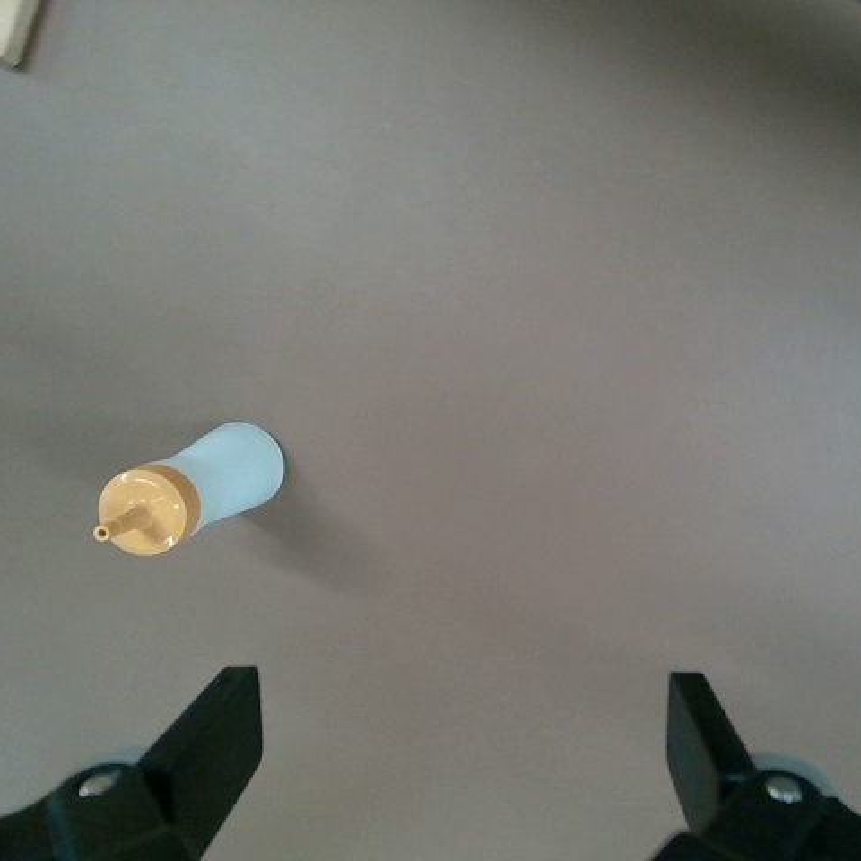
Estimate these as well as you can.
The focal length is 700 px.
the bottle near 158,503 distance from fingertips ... 321 millimeters
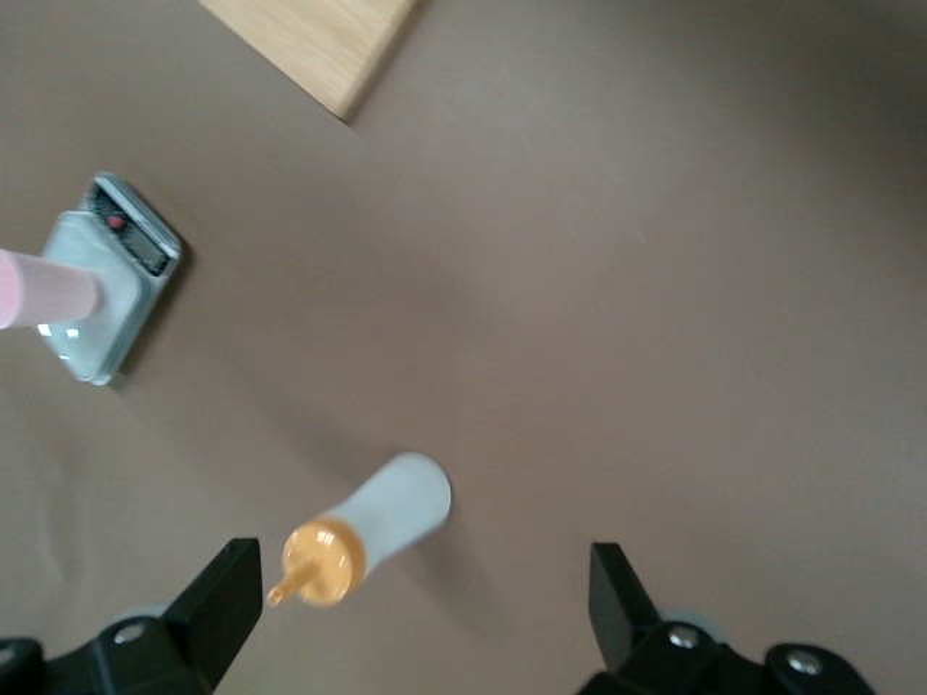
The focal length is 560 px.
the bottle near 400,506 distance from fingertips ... 285 millimeters
